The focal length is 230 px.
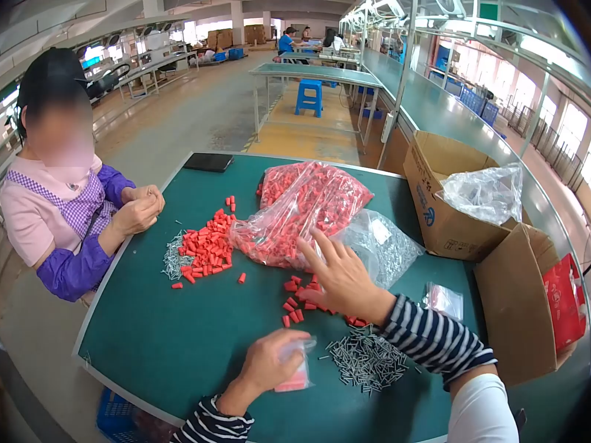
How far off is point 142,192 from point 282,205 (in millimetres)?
379

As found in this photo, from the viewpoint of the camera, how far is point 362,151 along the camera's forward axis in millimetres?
2118

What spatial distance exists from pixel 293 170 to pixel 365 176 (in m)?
0.252

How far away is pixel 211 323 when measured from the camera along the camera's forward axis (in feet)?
1.251

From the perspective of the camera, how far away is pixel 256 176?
66.8cm

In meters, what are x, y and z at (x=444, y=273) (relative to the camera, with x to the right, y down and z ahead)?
(0.385, 0.128, 0.480)

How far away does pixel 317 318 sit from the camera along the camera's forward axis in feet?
1.335

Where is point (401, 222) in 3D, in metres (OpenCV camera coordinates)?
(0.294, 0.000, 0.583)

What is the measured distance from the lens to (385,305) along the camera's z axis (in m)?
0.290

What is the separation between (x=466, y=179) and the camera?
420 mm

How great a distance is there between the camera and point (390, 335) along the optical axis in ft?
0.904

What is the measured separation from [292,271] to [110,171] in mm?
656

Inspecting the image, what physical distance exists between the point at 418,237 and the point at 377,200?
0.160 metres

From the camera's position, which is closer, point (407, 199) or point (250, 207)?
point (250, 207)

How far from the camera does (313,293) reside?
1.154ft

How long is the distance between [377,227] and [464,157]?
0.533 m

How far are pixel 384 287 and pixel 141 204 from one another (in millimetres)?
533

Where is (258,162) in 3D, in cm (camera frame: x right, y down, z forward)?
(-11.9, -19.2, 71.0)

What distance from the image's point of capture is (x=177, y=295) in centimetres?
41.0
